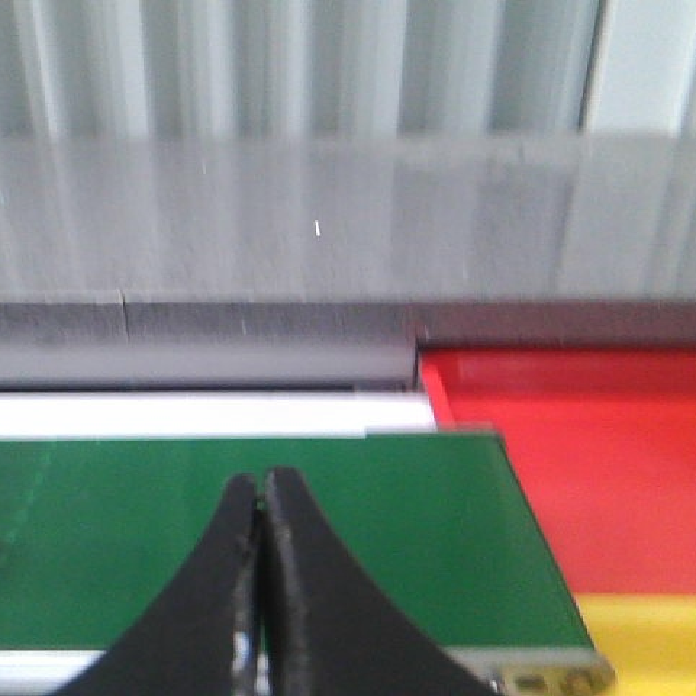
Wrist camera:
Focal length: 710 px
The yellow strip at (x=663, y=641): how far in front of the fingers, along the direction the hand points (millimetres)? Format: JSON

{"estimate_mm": 167}

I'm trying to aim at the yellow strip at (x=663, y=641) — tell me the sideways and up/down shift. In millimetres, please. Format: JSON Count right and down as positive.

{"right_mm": 183, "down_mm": 182}

